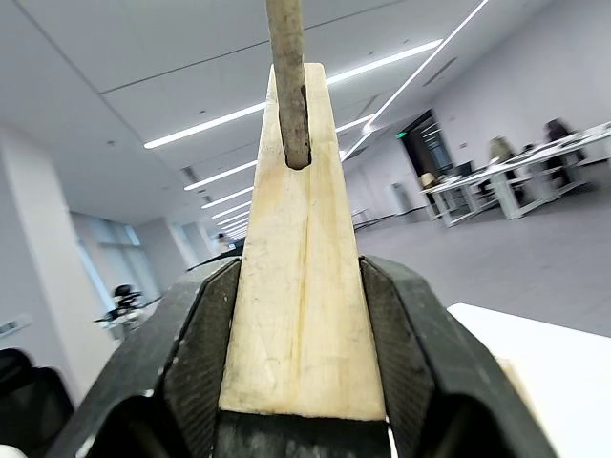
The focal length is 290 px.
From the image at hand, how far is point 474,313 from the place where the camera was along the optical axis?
69.2 centimetres

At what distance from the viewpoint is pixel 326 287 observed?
0.286ft

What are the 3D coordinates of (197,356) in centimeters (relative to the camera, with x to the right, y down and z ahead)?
(-2.3, 2.4, 6.4)

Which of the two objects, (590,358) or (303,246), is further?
(590,358)

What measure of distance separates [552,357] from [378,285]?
1.883 ft

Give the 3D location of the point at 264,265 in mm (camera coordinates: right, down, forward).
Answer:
(-12, 6, 93)

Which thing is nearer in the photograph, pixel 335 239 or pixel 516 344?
pixel 335 239

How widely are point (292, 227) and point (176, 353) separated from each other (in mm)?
55

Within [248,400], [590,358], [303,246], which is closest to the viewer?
[248,400]

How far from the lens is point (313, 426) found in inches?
2.70

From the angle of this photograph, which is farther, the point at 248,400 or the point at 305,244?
the point at 305,244

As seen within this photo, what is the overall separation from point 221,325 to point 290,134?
0.073 metres

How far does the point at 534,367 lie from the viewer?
1.531 ft

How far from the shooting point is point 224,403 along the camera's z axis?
0.237ft

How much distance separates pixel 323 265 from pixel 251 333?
1.16 inches

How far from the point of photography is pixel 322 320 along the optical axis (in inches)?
3.21

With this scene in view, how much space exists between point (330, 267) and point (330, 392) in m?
0.035

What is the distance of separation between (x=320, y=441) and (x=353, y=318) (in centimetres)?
3.0

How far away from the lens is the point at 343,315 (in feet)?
0.269

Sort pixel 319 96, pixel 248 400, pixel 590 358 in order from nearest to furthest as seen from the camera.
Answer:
pixel 248 400
pixel 319 96
pixel 590 358

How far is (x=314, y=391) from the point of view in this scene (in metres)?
0.072

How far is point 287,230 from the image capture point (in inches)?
3.91

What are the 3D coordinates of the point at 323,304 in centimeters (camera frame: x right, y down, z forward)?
(0.6, 1.7, 8.4)
